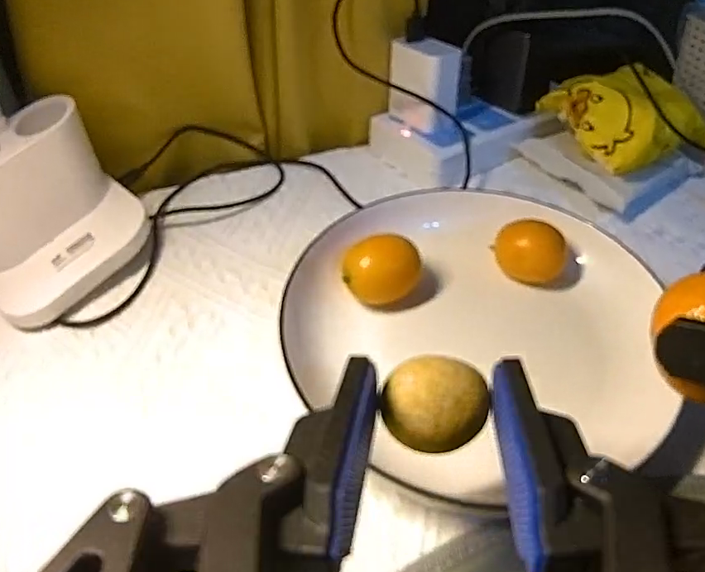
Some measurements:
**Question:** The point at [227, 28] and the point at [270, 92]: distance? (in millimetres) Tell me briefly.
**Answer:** Just about 63 millimeters.

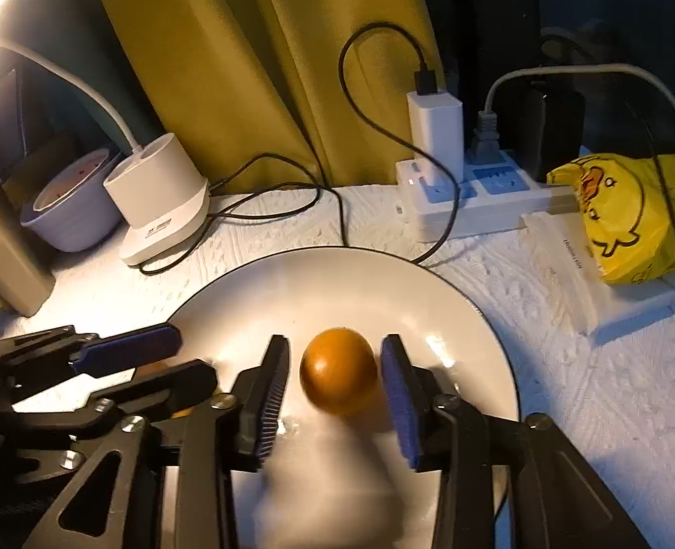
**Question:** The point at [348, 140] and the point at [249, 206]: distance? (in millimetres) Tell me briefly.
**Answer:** Just about 108 millimeters.

